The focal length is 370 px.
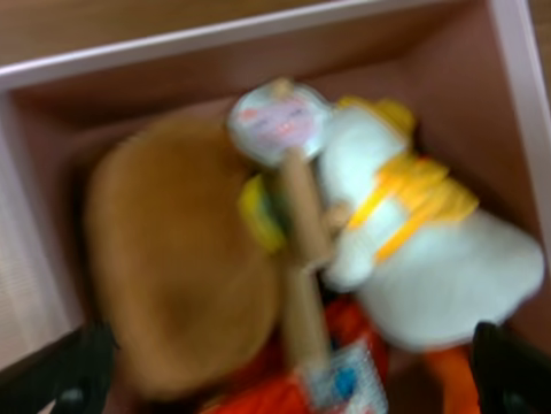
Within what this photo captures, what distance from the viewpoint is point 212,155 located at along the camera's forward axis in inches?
6.33

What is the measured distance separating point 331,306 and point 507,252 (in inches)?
3.24

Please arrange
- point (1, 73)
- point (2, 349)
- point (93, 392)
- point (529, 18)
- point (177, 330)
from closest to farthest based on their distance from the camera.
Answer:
point (93, 392)
point (1, 73)
point (177, 330)
point (2, 349)
point (529, 18)

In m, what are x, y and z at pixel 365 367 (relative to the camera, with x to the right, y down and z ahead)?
(0.039, 0.069, 0.158)

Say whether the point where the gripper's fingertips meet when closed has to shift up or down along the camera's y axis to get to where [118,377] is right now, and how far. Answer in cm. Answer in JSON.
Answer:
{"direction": "down", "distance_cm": 2.9}

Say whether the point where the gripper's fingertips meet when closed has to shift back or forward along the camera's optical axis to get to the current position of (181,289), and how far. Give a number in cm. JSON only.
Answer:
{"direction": "forward", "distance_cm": 4.2}

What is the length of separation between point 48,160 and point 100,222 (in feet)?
0.143

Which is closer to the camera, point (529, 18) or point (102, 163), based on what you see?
point (102, 163)

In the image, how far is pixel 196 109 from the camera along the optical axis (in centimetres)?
20.5

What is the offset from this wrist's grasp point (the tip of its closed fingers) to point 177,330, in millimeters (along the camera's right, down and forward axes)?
(-39, 10, 40)

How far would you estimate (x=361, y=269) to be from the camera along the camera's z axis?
0.548 feet

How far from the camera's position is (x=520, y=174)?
0.150 metres

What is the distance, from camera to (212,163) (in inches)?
6.25

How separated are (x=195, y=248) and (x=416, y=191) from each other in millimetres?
98

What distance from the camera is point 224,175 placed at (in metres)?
0.161

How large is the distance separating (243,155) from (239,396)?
10.7 centimetres

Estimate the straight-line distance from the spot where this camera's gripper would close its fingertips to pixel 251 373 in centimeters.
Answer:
7.2

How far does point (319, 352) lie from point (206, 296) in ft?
0.171

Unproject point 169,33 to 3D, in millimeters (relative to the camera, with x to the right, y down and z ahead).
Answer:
(-58, -95, 207)

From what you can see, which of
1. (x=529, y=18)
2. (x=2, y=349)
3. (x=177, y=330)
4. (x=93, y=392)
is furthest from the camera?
(x=529, y=18)

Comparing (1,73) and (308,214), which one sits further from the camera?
(308,214)

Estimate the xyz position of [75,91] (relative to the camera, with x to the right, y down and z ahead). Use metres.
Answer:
(-0.071, -0.041, 0.136)

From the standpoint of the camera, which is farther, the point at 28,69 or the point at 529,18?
the point at 529,18

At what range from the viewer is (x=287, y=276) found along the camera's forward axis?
16.4cm

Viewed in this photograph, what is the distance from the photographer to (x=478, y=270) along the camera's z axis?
15.9cm

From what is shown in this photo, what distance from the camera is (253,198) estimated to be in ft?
0.555

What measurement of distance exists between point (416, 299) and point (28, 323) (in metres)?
0.194
